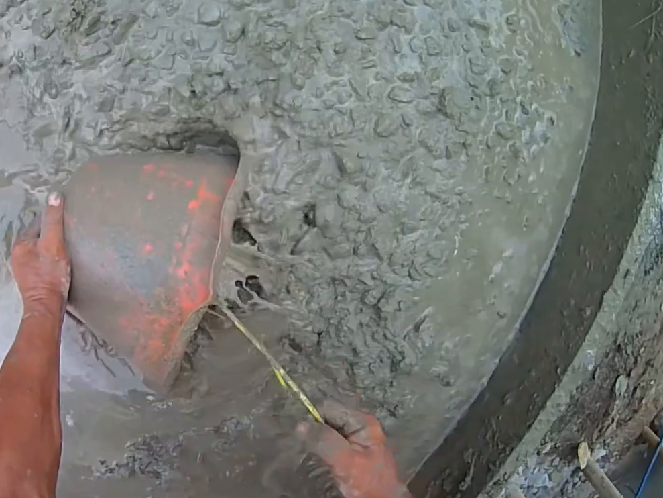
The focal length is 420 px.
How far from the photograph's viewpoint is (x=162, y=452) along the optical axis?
22.24 inches

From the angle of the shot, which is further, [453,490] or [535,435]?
[453,490]

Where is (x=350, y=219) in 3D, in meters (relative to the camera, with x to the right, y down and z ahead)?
(0.021, -0.033, 0.456)

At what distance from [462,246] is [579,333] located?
20.3 centimetres

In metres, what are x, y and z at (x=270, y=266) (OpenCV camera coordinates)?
(-0.065, 0.019, 0.440)

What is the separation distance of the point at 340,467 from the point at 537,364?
37.0cm

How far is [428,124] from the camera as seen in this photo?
452mm

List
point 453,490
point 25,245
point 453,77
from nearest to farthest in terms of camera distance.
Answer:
point 25,245 < point 453,77 < point 453,490

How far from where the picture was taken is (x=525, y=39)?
0.458 meters

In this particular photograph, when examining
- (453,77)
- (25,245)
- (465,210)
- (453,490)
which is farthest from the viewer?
(453,490)

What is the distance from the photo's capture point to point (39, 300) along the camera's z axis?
1.043ft

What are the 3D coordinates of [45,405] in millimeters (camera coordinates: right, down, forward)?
(-233, 125, 263)

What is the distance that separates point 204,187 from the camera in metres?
0.400

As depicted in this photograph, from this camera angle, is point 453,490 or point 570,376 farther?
point 453,490

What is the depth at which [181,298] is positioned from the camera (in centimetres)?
37.3

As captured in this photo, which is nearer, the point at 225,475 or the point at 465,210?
the point at 465,210

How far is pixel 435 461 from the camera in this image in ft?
2.103

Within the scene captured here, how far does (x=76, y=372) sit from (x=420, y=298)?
0.496 metres

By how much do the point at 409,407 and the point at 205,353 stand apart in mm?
315

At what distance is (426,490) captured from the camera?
24.65 inches

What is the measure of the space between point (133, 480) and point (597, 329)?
766 millimetres

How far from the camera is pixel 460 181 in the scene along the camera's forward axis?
48.4cm

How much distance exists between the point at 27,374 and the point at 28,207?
284 millimetres
